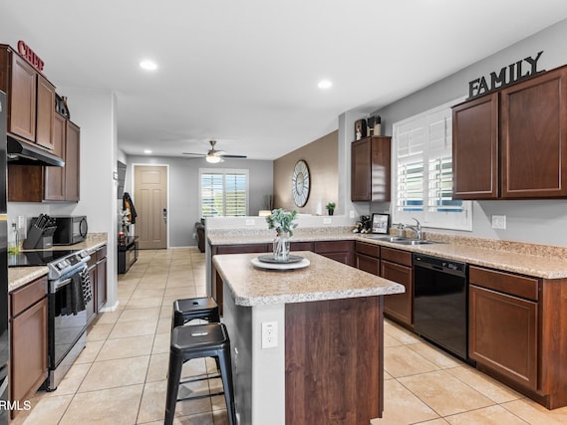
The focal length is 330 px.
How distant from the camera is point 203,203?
9462mm

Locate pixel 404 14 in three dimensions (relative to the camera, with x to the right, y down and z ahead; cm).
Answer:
(88, -144, 240)

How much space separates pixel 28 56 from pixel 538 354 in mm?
4178

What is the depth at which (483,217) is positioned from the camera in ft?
10.4

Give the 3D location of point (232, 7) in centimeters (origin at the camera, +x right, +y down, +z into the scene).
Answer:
(-36, -145, 231)

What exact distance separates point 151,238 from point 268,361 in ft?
27.6

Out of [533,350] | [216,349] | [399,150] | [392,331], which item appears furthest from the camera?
[399,150]

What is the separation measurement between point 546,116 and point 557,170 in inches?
15.2

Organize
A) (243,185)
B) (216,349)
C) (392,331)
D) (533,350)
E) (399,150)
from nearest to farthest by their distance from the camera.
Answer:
(216,349) → (533,350) → (392,331) → (399,150) → (243,185)

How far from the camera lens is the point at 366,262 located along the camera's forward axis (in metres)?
4.06

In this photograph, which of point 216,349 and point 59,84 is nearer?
point 216,349

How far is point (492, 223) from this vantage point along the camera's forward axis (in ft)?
10.1

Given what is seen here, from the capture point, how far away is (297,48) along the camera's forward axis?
2.92 meters

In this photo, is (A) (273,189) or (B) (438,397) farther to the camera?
(A) (273,189)

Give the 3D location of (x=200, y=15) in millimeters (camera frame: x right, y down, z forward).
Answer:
(-610, -1452, 2402)

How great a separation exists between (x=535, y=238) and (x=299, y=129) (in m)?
4.22

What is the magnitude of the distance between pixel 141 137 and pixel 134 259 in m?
2.53

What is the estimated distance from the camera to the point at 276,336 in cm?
152

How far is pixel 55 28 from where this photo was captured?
2.54 metres

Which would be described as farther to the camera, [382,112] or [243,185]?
[243,185]

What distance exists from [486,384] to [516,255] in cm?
106

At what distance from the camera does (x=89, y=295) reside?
2799 mm

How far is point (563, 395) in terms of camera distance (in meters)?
2.13
